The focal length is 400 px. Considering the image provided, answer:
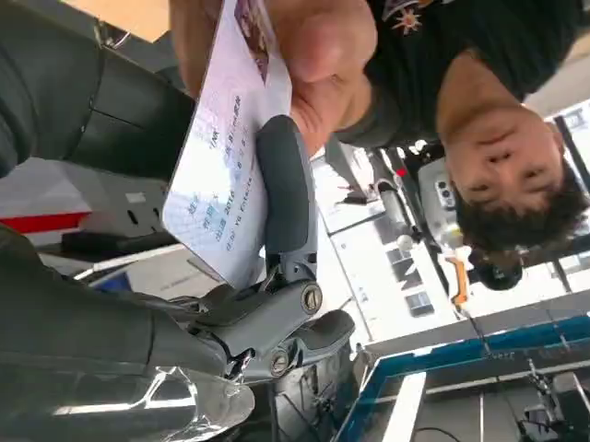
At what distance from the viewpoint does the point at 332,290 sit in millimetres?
5369

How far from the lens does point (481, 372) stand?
141.45 inches

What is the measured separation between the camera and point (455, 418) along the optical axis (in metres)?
3.348

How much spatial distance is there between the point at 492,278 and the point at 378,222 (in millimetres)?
3913

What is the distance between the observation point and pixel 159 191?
120.5cm

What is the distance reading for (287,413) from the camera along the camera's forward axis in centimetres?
252.7

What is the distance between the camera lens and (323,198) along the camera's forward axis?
582.1cm

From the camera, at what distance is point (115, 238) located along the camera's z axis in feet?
3.303

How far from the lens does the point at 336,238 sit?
19.056 ft

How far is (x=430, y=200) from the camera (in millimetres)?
1701

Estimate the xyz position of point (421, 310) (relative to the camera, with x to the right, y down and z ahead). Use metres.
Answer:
(1.672, 1.195, 5.386)

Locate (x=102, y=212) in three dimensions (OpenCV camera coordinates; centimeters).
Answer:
(-52.3, -2.4, 105.4)

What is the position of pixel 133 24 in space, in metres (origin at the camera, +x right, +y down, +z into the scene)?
(-0.255, -0.310, 0.611)
